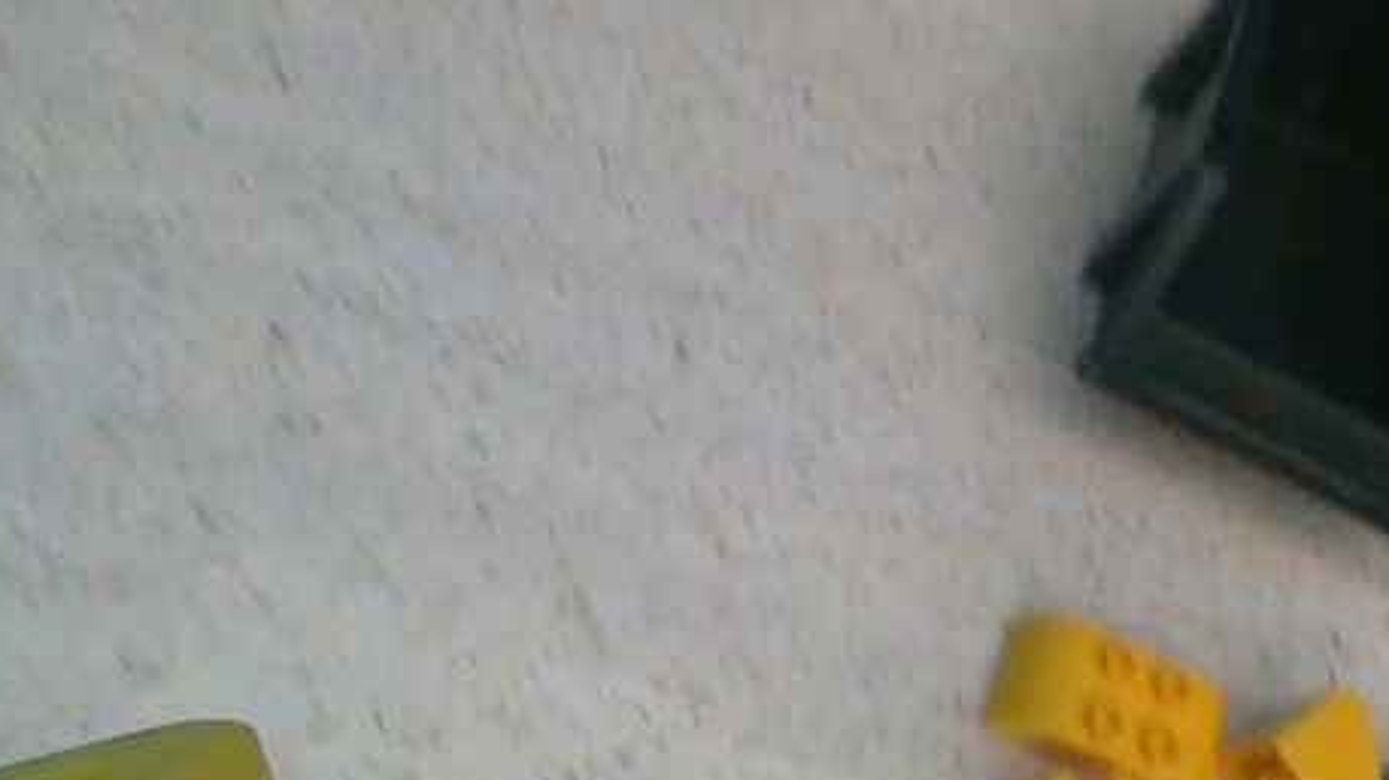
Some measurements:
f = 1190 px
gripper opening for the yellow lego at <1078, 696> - 3.1 centimetres
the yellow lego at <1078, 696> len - 6.0 centimetres
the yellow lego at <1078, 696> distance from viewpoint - 29.6 centimetres
